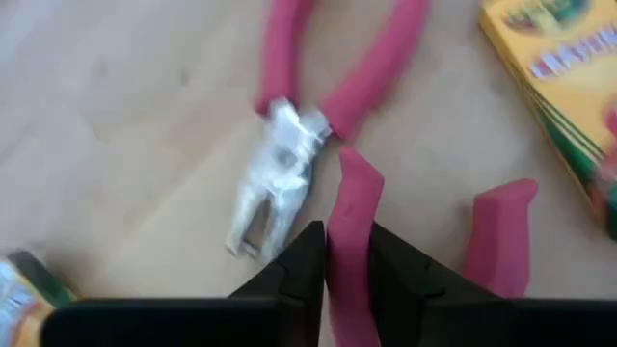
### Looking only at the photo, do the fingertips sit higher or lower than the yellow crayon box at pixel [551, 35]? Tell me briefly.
In the photo, the fingertips appear lower than the yellow crayon box at pixel [551, 35].

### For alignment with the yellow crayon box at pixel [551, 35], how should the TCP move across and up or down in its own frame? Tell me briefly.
Go 78 millimetres to the right and 65 millimetres up.

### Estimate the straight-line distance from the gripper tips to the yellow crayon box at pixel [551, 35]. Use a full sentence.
The fingertips are 105 millimetres from the yellow crayon box at pixel [551, 35].

